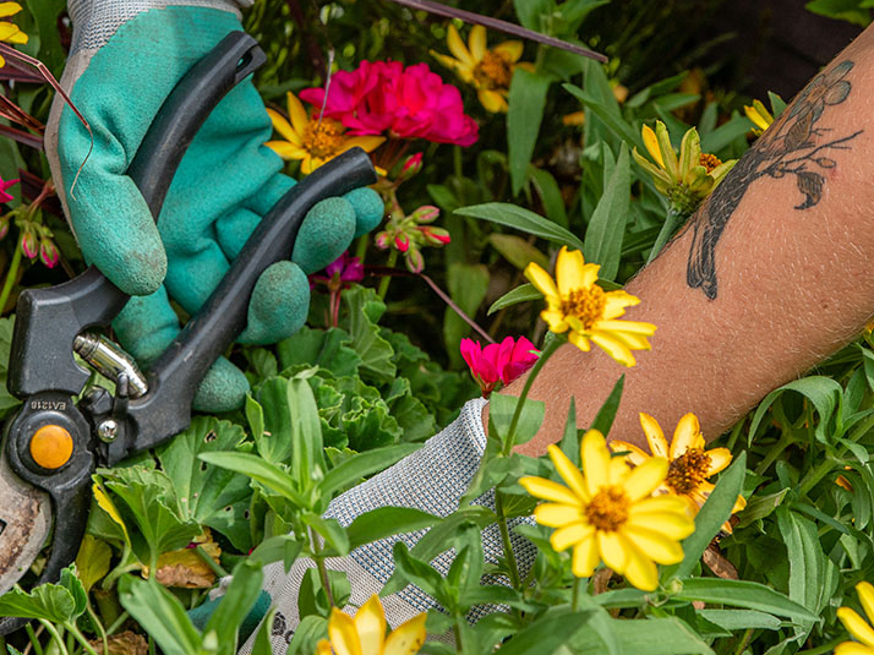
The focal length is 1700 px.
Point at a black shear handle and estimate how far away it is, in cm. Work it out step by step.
Pixel: (152, 180)
Edge pixels: (20, 397), (240, 33)
Size in the image = sqrt((240 - 20)^2 + (397 - 33)^2) = 425 px
Real size ≈ 13.3 cm
Distance = focal length * real size / size in the image = 1700 * 13.3 / 425 = 53.2 cm
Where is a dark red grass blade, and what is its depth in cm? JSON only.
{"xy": [440, 10], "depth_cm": 59.3}
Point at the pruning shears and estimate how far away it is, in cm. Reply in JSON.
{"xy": [85, 350], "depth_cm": 53.0}
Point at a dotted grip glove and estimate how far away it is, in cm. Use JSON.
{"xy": [213, 174], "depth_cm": 58.5}
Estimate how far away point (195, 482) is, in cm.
54.2
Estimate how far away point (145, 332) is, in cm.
55.3
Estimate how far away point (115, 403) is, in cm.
53.0
